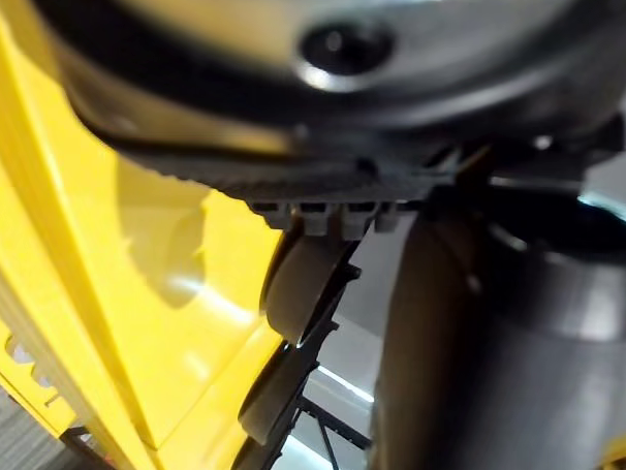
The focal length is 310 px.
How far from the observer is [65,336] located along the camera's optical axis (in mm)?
105

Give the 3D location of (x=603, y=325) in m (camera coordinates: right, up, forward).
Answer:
(0.041, -0.013, 0.041)

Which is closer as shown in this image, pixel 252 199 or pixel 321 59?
pixel 321 59

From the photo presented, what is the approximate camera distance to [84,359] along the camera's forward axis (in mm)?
117

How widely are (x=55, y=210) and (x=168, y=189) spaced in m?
0.03

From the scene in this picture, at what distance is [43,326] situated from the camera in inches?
3.84

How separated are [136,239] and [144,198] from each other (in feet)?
0.05

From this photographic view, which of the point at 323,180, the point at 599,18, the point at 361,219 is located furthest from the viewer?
the point at 361,219

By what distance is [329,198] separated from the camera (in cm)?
7.6

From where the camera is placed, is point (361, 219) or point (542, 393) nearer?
point (542, 393)

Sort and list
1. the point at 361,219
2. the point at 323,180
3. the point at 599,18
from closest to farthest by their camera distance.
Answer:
the point at 599,18, the point at 323,180, the point at 361,219

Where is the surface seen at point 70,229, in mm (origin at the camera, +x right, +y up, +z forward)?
(-62, 1, 82)

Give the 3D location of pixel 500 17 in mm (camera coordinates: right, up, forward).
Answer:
(25, 29, 41)

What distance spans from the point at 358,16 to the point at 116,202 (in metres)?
0.08

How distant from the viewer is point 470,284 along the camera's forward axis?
4.7 centimetres

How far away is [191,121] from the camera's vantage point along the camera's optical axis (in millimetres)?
51

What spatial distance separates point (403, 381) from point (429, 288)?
0.02 meters

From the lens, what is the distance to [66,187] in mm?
75

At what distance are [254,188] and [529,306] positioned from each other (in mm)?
55

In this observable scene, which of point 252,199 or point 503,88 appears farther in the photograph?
point 252,199

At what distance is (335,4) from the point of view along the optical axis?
0.04 meters

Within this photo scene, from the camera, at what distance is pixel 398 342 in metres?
0.06

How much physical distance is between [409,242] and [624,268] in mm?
33
